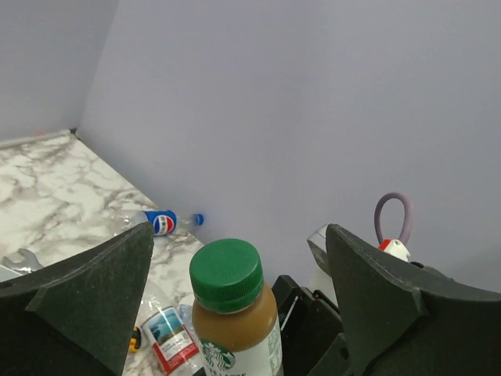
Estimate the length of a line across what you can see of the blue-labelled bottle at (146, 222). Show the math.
True size: about 21.6 cm
Edge pixels: (112, 222), (203, 222)
Size in the image = 203 - 112 = 91 px
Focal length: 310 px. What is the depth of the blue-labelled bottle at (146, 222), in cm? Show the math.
Depth = focal length * true size / size in the image = 310 * 21.6 / 91 = 73.6 cm
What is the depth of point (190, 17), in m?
0.64
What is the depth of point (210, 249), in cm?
17.8
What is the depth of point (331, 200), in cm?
66.8
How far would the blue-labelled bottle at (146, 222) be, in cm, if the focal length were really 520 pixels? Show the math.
Depth = focal length * true size / size in the image = 520 * 21.6 / 91 = 123.4 cm
